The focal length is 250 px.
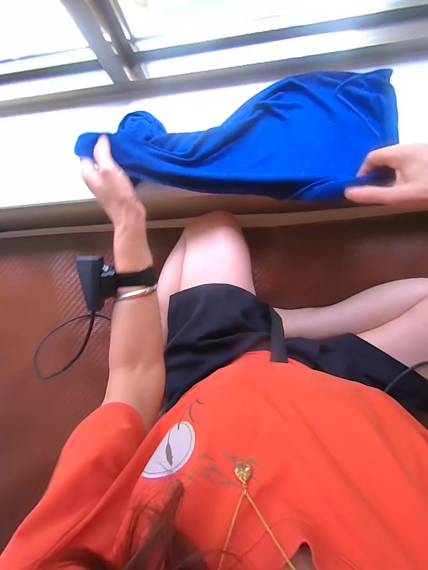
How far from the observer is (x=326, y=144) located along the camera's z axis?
0.41 m

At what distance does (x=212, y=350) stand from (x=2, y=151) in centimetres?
129.4

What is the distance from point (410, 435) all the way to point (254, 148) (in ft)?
1.40

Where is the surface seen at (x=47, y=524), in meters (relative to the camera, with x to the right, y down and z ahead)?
(-0.099, 0.142, 0.147)

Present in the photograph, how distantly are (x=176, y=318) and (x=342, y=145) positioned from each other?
414 mm

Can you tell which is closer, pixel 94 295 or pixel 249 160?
pixel 94 295

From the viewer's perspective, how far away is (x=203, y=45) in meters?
0.48

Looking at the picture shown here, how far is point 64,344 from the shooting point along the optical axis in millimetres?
579

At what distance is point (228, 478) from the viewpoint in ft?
0.59

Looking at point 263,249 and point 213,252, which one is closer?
point 213,252

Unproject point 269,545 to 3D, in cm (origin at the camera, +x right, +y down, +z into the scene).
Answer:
(3.1, 14.6, 14.0)

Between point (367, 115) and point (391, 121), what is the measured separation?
0.04 meters

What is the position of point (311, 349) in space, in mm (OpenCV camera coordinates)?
(180, 120, 460)

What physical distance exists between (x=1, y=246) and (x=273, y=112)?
33.10 inches

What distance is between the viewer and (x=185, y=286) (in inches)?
19.49

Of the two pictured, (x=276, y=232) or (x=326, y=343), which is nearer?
(x=326, y=343)

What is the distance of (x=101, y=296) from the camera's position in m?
0.33

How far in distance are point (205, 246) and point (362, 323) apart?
32.3 centimetres

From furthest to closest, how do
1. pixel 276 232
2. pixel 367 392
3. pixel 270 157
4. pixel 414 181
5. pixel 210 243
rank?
pixel 276 232 > pixel 210 243 > pixel 270 157 > pixel 414 181 > pixel 367 392

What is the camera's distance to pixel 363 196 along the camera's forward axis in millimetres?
325

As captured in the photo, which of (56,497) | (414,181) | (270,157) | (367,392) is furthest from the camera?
(270,157)

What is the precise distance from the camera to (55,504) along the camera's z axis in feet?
0.51

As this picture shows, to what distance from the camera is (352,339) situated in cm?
45.2
